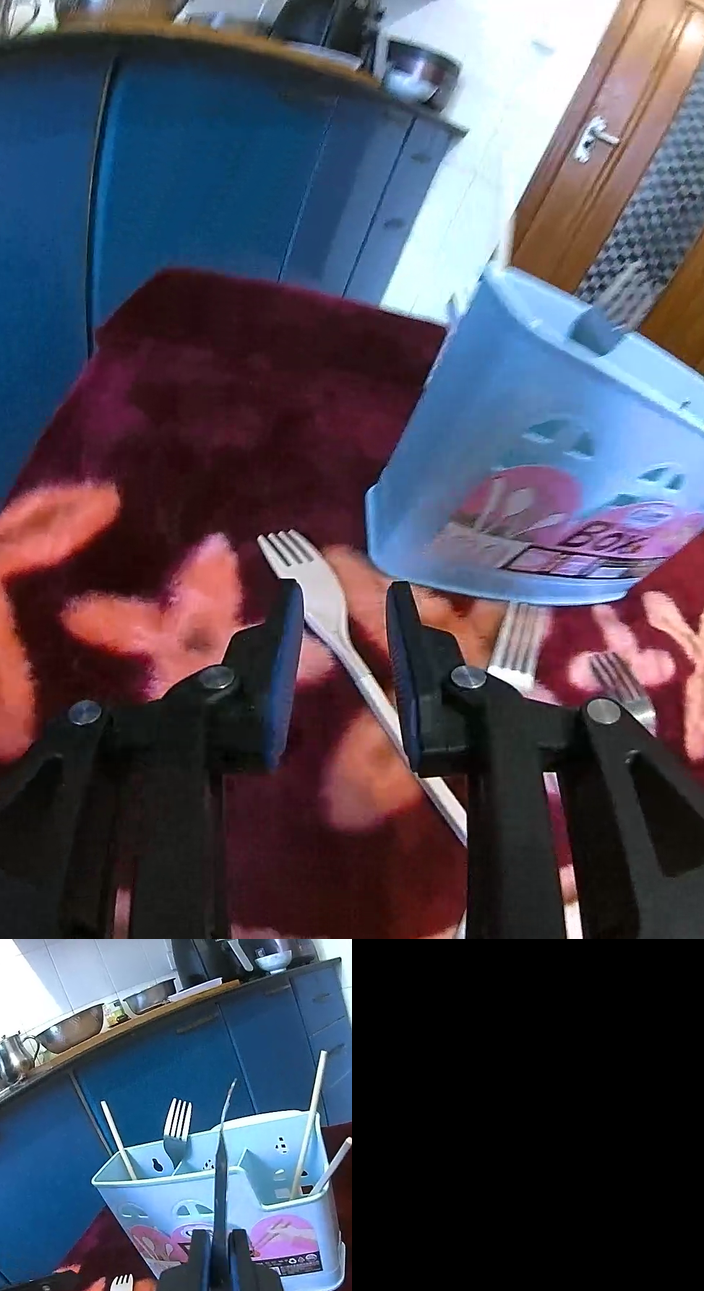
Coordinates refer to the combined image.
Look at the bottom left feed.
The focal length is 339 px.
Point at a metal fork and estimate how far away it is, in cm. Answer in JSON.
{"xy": [178, 1124], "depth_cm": 29.5}
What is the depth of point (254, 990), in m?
1.00
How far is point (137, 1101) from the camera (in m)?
0.80
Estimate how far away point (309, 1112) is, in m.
0.24
